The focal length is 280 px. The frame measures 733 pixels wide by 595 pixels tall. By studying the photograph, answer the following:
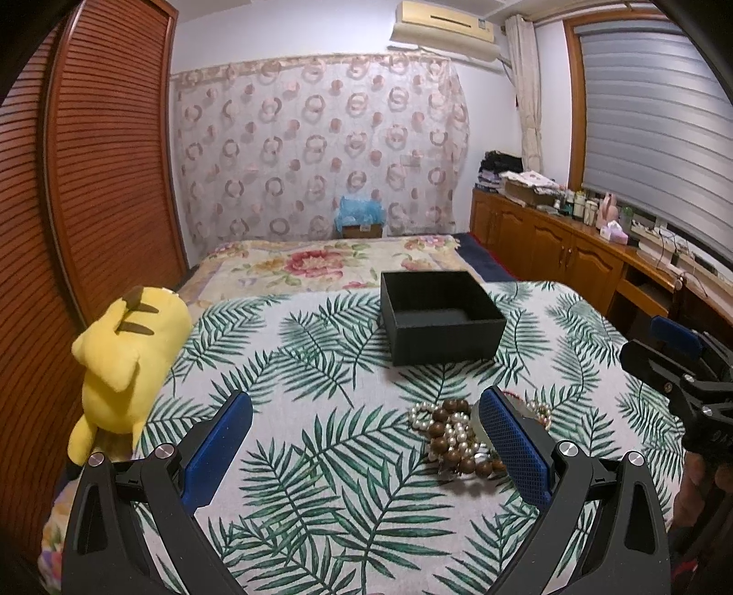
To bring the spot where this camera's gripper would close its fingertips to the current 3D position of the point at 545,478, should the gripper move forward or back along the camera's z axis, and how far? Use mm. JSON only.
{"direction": "back", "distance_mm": 75}

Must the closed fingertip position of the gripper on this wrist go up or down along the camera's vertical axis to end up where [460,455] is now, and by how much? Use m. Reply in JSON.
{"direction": "down", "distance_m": 0.075}

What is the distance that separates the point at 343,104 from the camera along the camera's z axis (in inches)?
65.55

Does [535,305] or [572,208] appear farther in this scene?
[572,208]

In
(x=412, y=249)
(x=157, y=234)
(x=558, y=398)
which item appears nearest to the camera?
(x=558, y=398)

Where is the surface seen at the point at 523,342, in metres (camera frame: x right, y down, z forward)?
(0.211, 0.042, 0.337)

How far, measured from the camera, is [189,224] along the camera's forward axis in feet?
6.211

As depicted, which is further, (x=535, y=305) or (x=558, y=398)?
(x=535, y=305)

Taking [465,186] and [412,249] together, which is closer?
[412,249]

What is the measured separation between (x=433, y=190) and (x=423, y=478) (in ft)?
7.388

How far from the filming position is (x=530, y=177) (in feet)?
5.067

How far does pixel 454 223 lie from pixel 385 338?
2140 mm

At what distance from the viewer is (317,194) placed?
2011 mm

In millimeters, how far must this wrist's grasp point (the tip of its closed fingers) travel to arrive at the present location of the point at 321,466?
127

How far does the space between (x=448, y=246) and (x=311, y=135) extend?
1.309 metres

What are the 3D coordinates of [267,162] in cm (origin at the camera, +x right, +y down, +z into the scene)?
(-73.5, -111.4, 179.8)

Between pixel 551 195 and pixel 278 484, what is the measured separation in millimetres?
2015

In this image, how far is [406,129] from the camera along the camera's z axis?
5.981 ft

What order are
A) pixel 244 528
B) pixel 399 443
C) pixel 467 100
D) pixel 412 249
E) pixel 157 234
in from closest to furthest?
pixel 244 528 < pixel 399 443 < pixel 157 234 < pixel 412 249 < pixel 467 100

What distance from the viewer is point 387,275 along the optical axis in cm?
37.8

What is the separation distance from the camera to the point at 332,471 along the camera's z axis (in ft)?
0.668

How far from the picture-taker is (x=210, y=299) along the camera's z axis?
35.07 inches

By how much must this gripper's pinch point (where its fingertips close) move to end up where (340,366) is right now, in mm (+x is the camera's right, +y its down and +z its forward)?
(-29, 27, 180)

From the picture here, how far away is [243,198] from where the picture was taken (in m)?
1.899

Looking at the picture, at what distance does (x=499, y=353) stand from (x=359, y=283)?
2.653ft

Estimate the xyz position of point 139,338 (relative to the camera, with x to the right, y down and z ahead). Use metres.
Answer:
(-0.488, 0.058, 0.458)

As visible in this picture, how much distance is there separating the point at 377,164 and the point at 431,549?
2.244 m
